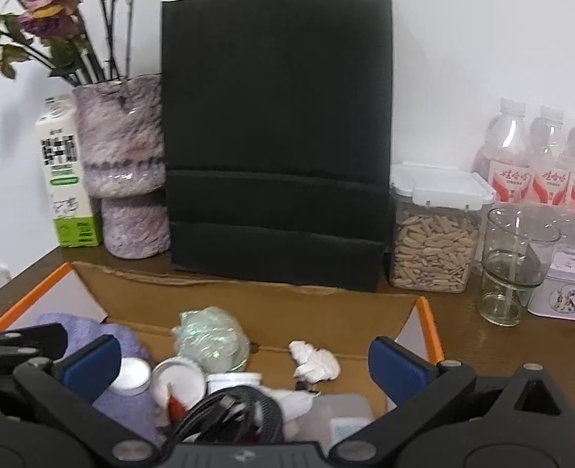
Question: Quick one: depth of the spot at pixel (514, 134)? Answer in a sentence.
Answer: Relative to the camera, the spot at pixel (514, 134) sits at a depth of 0.389 m.

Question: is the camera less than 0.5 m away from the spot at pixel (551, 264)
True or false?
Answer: true

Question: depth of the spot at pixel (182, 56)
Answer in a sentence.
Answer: The camera depth at the spot at pixel (182, 56) is 0.375 m.

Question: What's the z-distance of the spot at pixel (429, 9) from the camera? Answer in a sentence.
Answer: In camera coordinates, the spot at pixel (429, 9) has a depth of 0.392 m.

